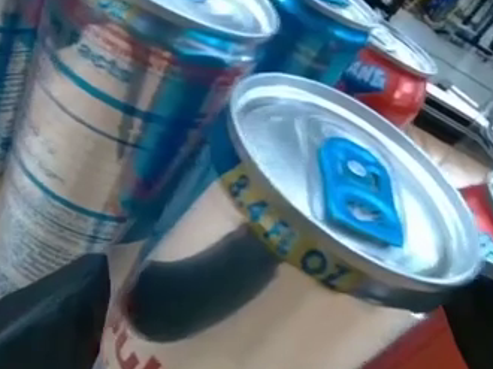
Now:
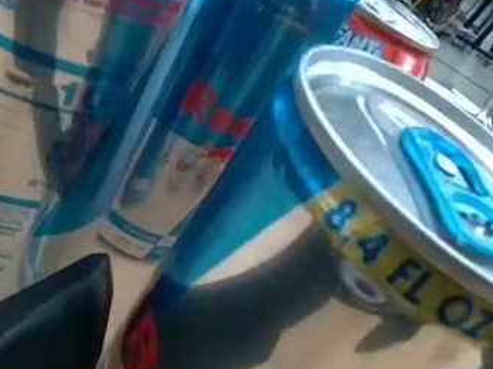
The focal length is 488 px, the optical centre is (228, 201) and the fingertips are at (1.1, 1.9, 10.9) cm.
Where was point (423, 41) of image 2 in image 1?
[421, 66]
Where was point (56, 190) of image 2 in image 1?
[137, 207]
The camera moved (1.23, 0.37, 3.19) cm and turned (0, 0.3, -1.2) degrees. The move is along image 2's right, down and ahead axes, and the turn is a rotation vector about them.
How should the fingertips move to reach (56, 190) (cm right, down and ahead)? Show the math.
Match in image 1: (137, 207)
Lens distortion: small
Without the rotation = (137, 207) rotated by (0, -0.3, 1.2) degrees = (134, 205)
Shift in x = 134 - 56 = 78 px
Pixels from centre = 134 - 228 = -94 px
Depth = (focal length * move right - pixels from centre * move ahead) / shift = (488 * 1.23 - (-94) * 3.19) / 78 = (600.24 - (-299.86)) / 78 = 900.1 / 78 = 11.5 cm
Right of the camera = (x - centre x) * depth / focal length = (56 - 228) * 11.5 / 488 = -4.1 cm
Down from the camera = (y - centre y) * depth / focal length = (190 - 201) * 11.5 / 488 = -0.3 cm
From the fingertips = (right, down, depth) - fingertips = (-4.1, -0.3, 11.5) - (1.1, 1.9, 10.9) = (-5.2, -2.2, 0.6) cm
If I closed now, would that point be between the fingertips? no
